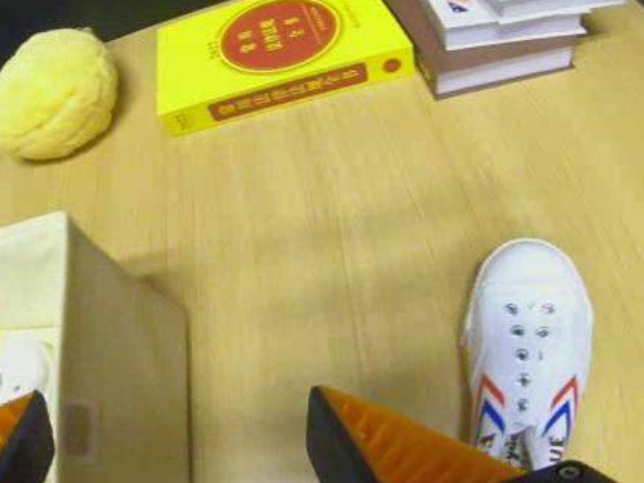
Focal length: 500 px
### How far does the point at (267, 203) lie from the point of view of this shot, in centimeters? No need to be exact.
Approximately 44 centimeters.

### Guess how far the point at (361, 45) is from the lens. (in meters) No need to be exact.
It's roughly 0.47 meters from the lens.

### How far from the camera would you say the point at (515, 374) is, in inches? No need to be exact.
Around 11 inches.

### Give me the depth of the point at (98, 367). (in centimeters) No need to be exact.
The camera is 24 centimeters from the point at (98, 367).

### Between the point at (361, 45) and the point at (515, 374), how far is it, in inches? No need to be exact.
14 inches

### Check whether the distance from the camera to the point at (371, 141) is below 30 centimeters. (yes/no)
no

